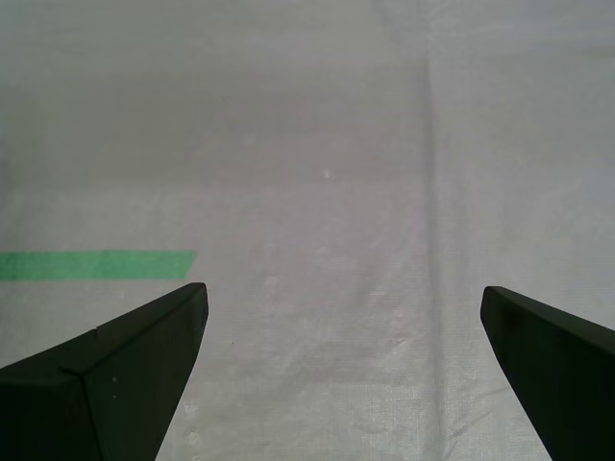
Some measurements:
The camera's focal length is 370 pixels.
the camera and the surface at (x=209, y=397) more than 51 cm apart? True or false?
false

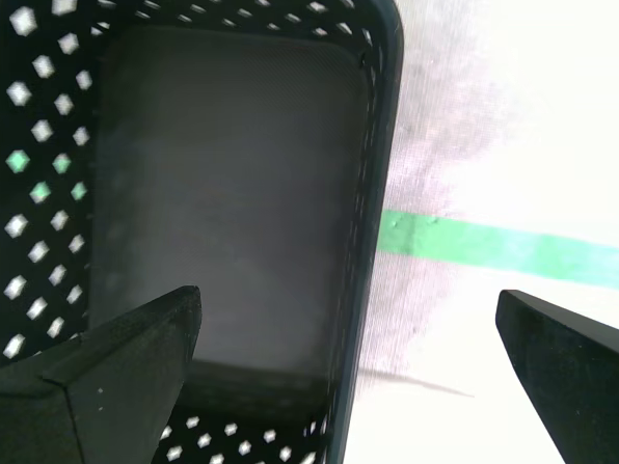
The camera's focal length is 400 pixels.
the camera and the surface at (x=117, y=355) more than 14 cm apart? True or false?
false

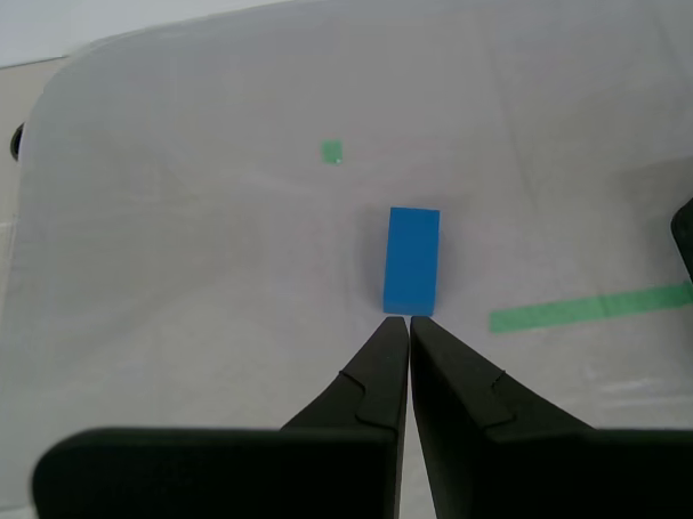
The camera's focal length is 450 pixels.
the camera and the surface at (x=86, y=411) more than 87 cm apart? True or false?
false

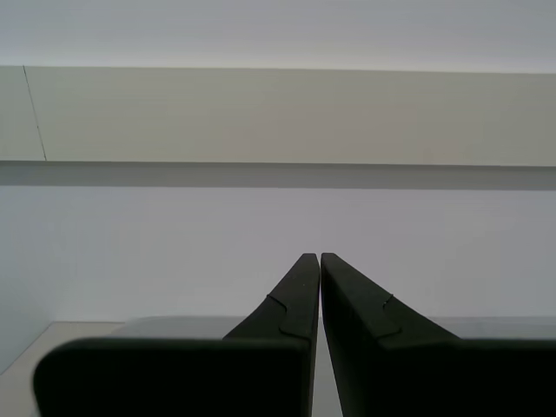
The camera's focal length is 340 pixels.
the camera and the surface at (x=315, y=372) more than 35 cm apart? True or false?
true

